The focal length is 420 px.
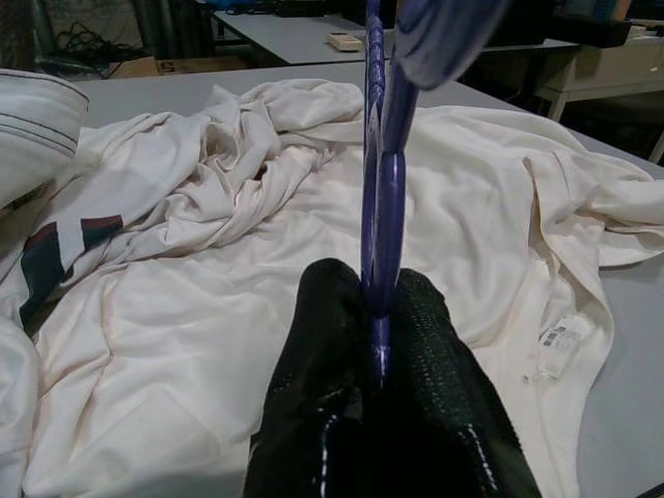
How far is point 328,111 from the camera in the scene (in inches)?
14.30

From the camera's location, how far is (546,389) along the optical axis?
200 mm

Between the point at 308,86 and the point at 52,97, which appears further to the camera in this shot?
the point at 308,86

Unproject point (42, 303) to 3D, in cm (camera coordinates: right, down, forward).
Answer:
(-14.8, 2.9, 21.2)

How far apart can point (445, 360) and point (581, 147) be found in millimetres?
344

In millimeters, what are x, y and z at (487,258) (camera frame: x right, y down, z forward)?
(94, 7, 255)

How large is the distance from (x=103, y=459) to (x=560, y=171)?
306 millimetres

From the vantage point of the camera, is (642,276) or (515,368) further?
(642,276)

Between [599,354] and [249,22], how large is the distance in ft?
3.782

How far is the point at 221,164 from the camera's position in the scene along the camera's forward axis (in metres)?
0.299

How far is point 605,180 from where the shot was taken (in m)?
0.295

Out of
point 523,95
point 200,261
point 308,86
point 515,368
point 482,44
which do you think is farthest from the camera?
point 523,95

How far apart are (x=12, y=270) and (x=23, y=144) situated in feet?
0.220

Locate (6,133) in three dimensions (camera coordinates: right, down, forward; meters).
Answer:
(-0.163, -0.057, 0.207)

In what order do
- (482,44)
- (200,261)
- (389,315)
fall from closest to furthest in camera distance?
(482,44) < (389,315) < (200,261)

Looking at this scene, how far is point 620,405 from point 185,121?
338mm

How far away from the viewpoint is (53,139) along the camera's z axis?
0.737 feet

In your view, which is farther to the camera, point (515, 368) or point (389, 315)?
point (515, 368)

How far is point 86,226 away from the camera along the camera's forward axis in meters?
0.238

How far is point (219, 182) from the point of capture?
27.9cm

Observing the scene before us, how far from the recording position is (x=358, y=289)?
8.0 cm

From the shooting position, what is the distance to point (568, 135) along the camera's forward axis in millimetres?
343

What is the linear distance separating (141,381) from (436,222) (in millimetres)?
197
